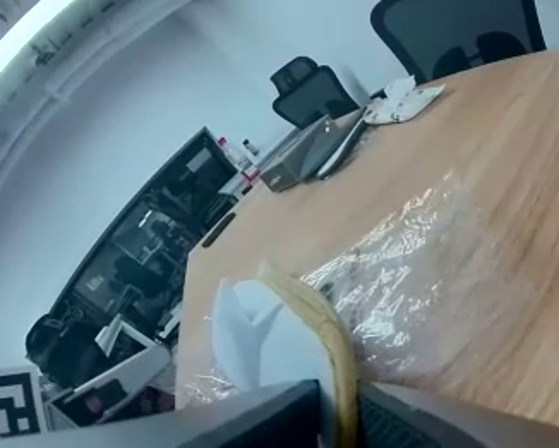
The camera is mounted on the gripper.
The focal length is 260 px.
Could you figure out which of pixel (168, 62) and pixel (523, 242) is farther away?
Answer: pixel (168, 62)
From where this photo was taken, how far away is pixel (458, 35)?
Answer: 0.61 m
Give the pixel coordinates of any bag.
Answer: (422, 254)
